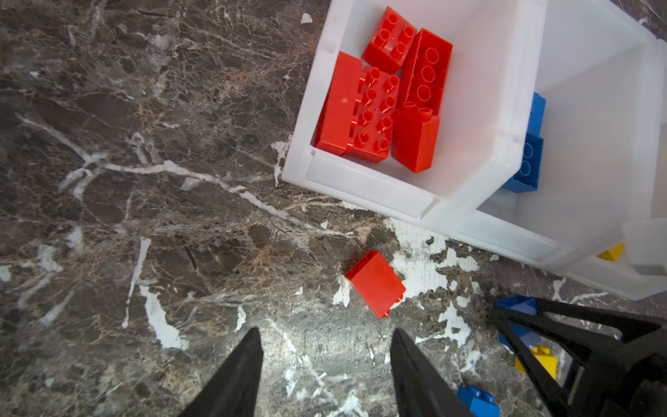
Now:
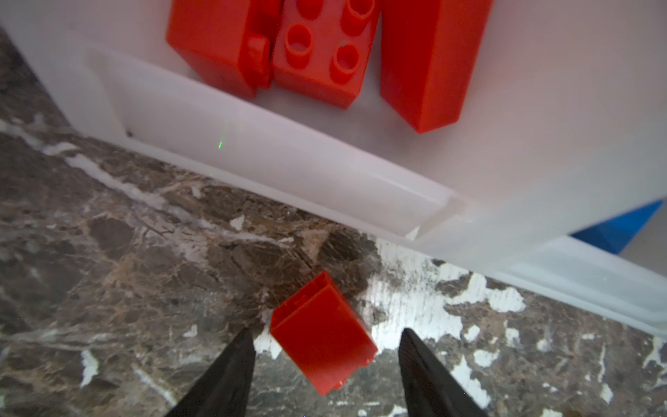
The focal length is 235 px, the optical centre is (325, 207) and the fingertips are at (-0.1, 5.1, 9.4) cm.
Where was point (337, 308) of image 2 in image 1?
[383, 265]
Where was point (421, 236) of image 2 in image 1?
[423, 217]
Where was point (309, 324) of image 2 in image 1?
[370, 275]
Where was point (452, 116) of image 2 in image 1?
[428, 166]
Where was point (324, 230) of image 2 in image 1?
[368, 227]
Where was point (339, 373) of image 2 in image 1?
[386, 305]
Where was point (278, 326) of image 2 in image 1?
[354, 278]
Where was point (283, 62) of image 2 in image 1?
[353, 145]
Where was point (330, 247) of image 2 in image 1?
[372, 236]
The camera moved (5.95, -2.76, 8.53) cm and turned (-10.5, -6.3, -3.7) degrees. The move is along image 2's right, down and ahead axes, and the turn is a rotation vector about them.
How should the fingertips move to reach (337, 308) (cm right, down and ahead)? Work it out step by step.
In image 1: (383, 265)
Lens distortion: small
Corrected for the turn = (383, 265) rotated by (10.5, 6.3, 3.7) degrees = (407, 226)
Shift in y = 226 - 308 = -82 px
Pixels from centre = 226 - 207 = 19 px
Depth = (focal length × move down - pixels from centre × move ahead) / shift = (235 × (-2.76) - 19 × 8.53) / (-82) = (-648.6 - 162.07) / (-82) = -810.67 / (-82) = 9.9 cm
Right of the camera ≈ 0.5 cm
Down from the camera ≈ 4.0 cm
Offset = (right, down, depth) - fingertips = (0.5, 4.0, 9.9) - (-0.1, 5.1, 9.4) = (0.6, -1.1, 0.5) cm
Between the fingers? maybe
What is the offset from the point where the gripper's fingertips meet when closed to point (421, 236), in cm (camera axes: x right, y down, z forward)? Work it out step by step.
In image 1: (423, 217)
Lens distortion: small
Corrected for the turn = (423, 217) rotated by (10.5, 6.3, 3.7) degrees = (456, 181)
Shift in y = 181 - 236 = -55 px
Pixels from centre = 181 - 207 = -26 px
Depth = (focal length × move down - pixels from centre × move ahead) / shift = (235 × (-2.76) - (-26) × 8.53) / (-55) = (-648.6 - (-221.78)) / (-55) = -426.82 / (-55) = 7.8 cm
Right of the camera = (x - centre x) × depth / focal length = (421 - 325) × 7.8 / 235 = 3.2 cm
Down from the camera = (y - centre y) × depth / focal length = (236 - 207) × 7.8 / 235 = 1.0 cm
Offset = (right, down, depth) - fingertips = (3.2, 1.0, 7.8) - (-0.1, 5.1, 9.4) = (3.3, -4.1, -1.6) cm
Between the fingers? no
